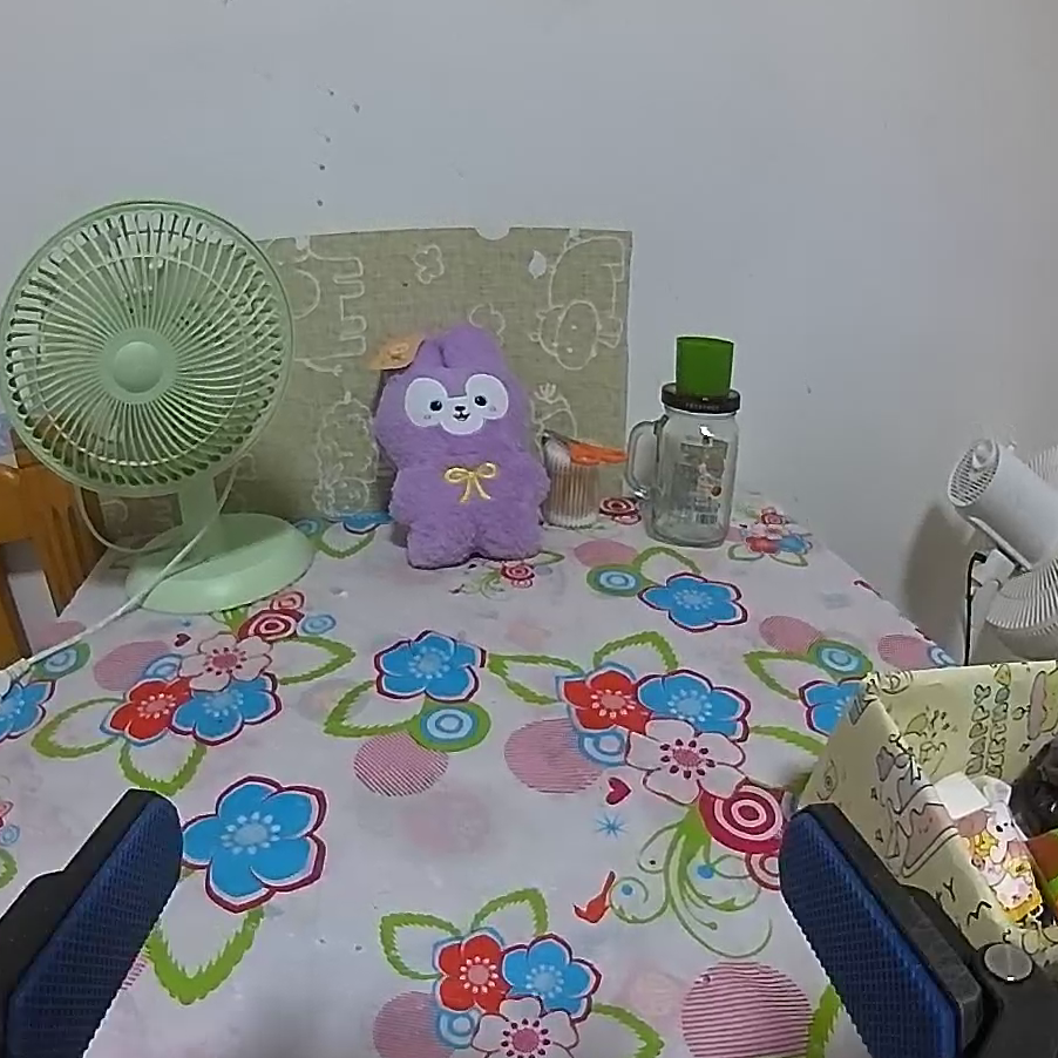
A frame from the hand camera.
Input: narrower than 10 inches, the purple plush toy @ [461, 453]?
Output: yes
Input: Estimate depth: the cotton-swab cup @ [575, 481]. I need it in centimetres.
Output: roughly 66.0 centimetres
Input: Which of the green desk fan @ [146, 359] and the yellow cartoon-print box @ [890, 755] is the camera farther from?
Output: the green desk fan
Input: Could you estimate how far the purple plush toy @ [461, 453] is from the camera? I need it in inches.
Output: roughly 23.5 inches
